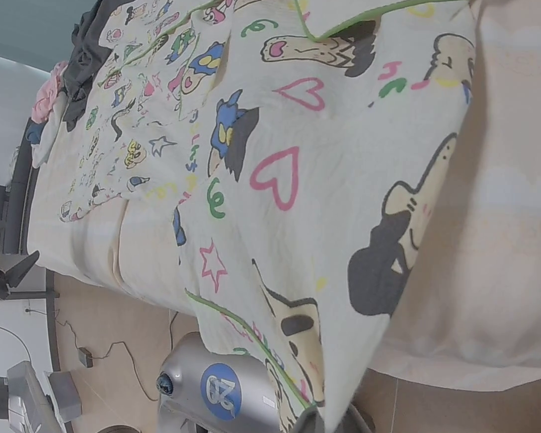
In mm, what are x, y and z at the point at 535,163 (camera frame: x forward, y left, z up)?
(69, -101, 28)

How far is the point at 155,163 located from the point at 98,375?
5.923 ft

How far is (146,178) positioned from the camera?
0.228 meters

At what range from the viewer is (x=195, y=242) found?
0.147 m

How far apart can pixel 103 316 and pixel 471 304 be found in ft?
5.451

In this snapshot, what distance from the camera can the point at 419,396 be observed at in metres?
0.374

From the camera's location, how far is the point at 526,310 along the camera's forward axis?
6.3 centimetres

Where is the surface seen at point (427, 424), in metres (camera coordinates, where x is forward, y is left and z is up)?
(0.345, -0.310, -0.416)

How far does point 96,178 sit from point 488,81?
0.403 m

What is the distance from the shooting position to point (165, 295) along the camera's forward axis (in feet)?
0.705

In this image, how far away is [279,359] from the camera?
0.317ft

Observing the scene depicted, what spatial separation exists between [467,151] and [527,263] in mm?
51

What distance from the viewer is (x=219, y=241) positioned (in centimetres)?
13.3

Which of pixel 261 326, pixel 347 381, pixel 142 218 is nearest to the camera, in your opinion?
pixel 347 381

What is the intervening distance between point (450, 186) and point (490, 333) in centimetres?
6.3

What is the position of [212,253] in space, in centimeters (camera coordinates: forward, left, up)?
(13.6, 3.1, -1.9)

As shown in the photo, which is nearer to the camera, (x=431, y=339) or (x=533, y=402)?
(x=431, y=339)

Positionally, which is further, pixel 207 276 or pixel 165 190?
pixel 165 190

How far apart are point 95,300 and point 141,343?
0.598 metres

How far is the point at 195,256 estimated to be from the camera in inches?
5.73

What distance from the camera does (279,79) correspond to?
0.126m

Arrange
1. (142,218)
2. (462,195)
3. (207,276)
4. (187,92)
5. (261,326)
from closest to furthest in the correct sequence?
(462,195)
(261,326)
(207,276)
(187,92)
(142,218)
